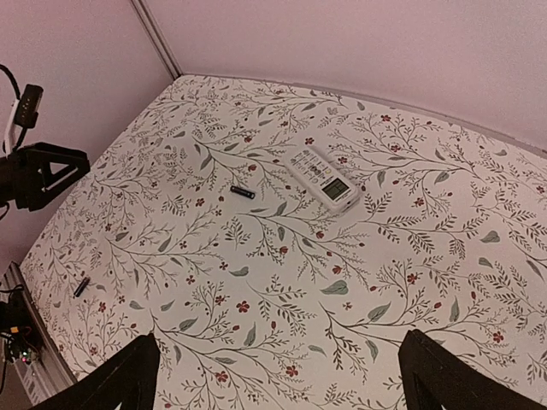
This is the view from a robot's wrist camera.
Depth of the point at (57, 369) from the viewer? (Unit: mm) That's 358 millimetres.
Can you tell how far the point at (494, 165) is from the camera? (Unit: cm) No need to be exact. It's 37 centimetres away.
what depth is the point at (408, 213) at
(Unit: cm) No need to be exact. 37 centimetres.
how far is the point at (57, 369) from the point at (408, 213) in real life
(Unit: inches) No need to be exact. It's about 25 inches.
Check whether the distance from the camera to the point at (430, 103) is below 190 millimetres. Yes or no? No
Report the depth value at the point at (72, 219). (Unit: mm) It's about 555 millimetres away.
